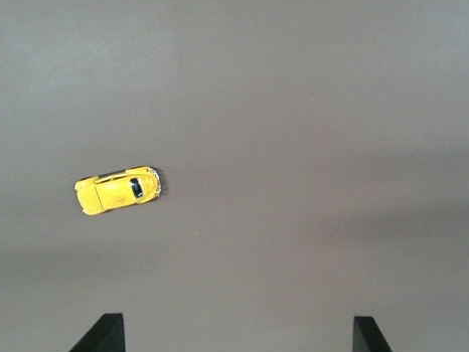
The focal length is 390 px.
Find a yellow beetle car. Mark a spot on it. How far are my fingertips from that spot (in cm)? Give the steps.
Where the fingertips would meet: pixel (242, 324), depth ≈ 16.4 cm
Yellow beetle car: pixel (139, 185), depth ≈ 48.7 cm
Ahead = object depth − fingertip depth = 48.7 − 16.4 = 32.3 cm
Right of the fingertips ≈ -15.0 cm
Down from the fingertips ≈ -5.6 cm
Total distance = √(ahead² + right² + down²) = √(32.3² + (-15.0)² + (-5.6)²) = 36.1 cm
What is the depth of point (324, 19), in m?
0.469
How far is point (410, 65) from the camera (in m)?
0.482
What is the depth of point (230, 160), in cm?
50.9
